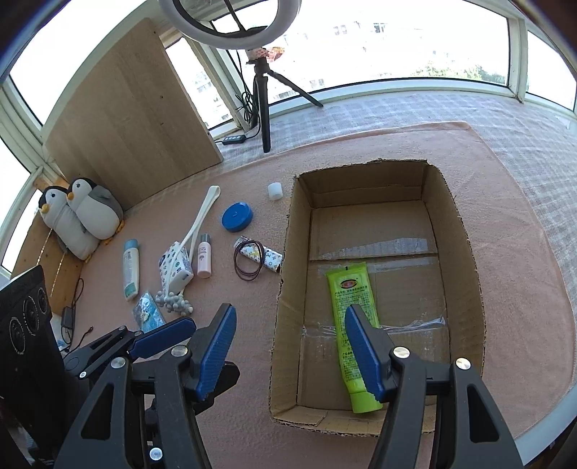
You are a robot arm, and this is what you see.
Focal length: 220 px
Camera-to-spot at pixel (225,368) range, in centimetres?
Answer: The depth is 10.8 cm.
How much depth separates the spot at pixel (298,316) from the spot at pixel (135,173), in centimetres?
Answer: Around 24.2 cm deeper.
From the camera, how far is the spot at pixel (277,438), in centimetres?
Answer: About 17.6 cm from the camera.
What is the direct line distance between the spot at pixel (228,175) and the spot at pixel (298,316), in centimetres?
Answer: About 32.3 cm apart.
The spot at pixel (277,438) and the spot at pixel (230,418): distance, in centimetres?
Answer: Close to 6.2 cm.
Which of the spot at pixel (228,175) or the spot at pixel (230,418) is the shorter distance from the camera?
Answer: The spot at pixel (230,418), by the look of it.
